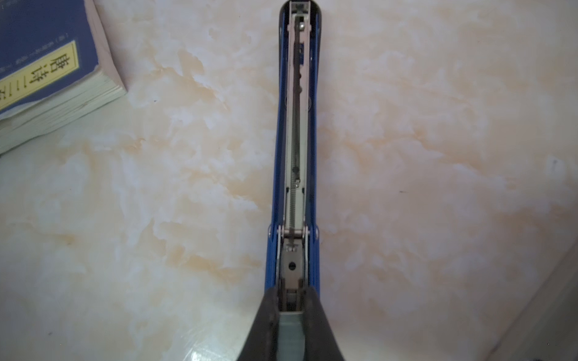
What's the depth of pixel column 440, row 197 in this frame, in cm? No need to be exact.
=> Around 13cm
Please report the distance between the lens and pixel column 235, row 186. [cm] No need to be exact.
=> Around 14cm
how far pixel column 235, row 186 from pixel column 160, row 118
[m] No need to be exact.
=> Around 0.08m
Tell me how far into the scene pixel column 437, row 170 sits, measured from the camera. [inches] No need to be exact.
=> Around 5in
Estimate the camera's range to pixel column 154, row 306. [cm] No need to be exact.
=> Around 13cm
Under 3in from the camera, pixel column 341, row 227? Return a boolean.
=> False
